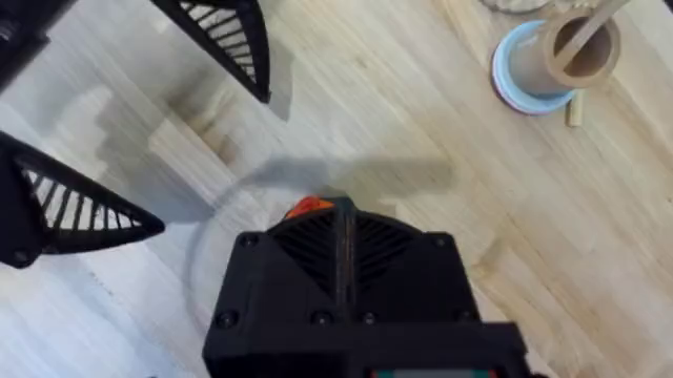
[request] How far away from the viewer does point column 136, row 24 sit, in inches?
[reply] 12.4
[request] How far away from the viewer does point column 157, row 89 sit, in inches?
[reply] 12.4
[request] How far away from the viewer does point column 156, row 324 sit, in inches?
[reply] 12.5
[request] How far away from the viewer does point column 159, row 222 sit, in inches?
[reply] 8.6
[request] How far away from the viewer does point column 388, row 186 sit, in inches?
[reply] 13.3
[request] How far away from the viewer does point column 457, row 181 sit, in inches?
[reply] 13.5
